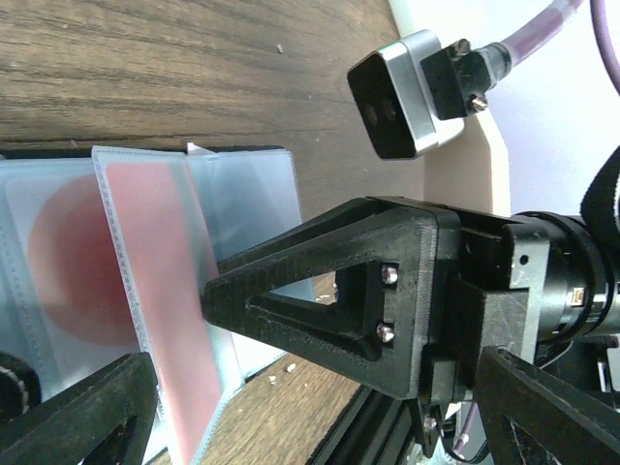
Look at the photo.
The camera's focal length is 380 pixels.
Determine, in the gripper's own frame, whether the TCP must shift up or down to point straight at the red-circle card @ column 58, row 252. Up.
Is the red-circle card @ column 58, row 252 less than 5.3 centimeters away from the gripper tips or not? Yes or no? No.
